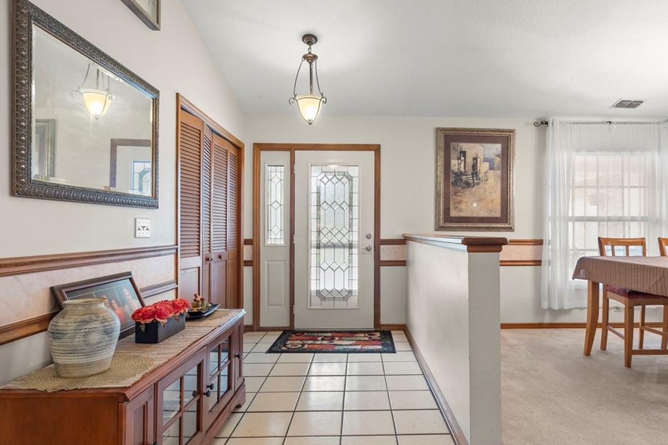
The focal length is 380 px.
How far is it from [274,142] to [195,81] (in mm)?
1323

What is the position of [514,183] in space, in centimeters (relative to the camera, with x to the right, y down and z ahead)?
(208, -45, 416)

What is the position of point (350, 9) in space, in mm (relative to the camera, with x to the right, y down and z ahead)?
(142, -1576, 2867)

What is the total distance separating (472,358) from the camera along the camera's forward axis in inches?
68.8

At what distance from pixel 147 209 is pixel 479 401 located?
7.01ft

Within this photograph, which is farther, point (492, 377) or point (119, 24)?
point (119, 24)

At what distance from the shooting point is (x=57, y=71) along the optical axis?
168 centimetres

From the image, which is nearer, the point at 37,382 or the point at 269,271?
the point at 37,382

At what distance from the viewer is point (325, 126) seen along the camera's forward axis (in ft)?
14.3

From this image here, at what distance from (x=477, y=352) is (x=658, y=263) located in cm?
188

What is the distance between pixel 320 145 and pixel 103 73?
2545 millimetres

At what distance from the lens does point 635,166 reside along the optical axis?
3.99m

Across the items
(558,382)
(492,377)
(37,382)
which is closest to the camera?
(37,382)

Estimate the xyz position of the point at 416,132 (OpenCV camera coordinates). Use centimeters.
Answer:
(97, -103, 429)

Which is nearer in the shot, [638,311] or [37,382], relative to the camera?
[37,382]

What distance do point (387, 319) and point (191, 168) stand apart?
2.55m

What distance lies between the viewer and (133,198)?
87.5 inches

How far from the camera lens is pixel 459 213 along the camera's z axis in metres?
4.21

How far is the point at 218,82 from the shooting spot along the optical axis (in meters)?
3.64

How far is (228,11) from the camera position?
300cm

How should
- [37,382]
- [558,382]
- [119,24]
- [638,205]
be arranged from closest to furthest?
1. [37,382]
2. [119,24]
3. [558,382]
4. [638,205]

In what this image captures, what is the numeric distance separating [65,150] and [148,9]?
1177 mm

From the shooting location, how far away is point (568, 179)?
4.03 m
